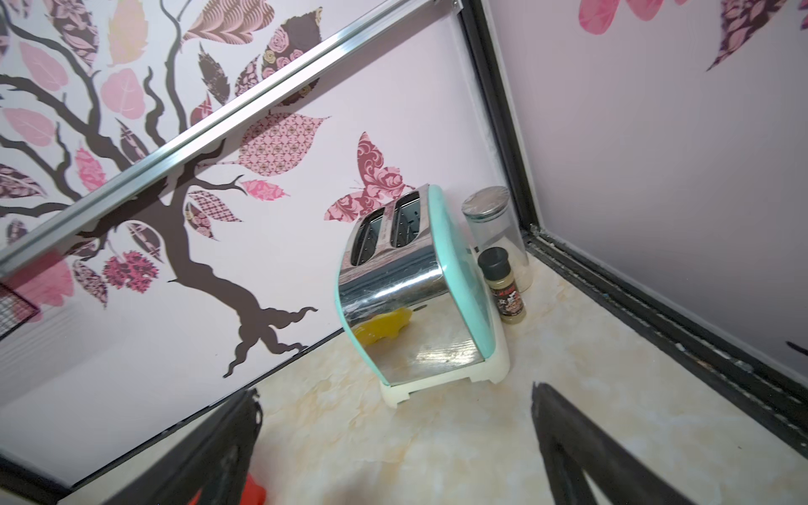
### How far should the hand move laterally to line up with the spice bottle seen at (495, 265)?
5.2 inches right

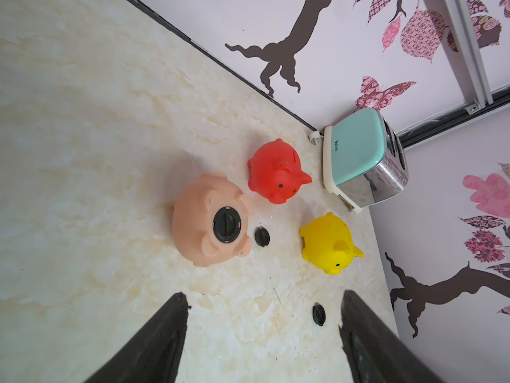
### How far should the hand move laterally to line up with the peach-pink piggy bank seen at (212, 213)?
2.4 inches left

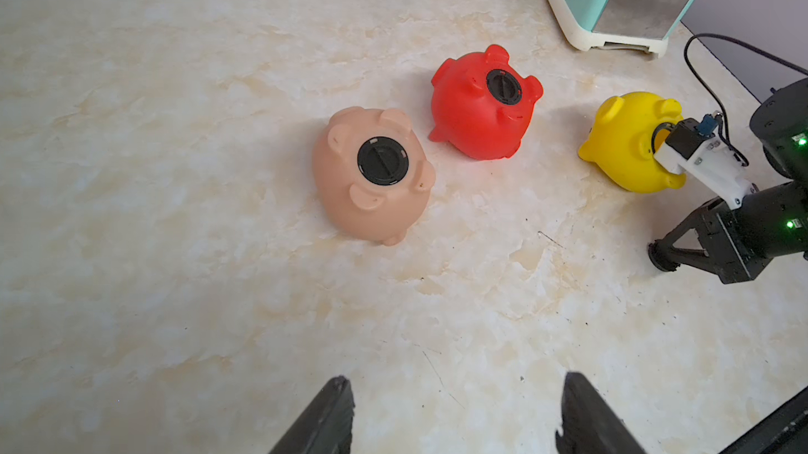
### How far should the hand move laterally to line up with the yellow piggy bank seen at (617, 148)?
7.7 inches right

